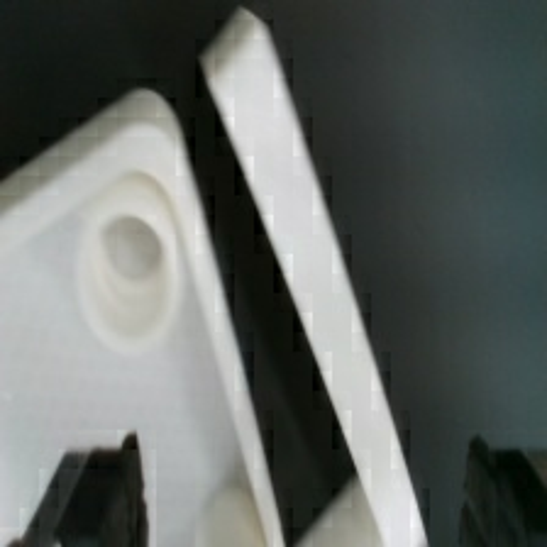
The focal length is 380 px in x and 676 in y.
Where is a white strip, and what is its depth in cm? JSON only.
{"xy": [242, 72], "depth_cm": 12.8}
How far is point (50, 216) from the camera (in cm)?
14.3
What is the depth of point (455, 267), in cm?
20.5
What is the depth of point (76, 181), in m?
0.142
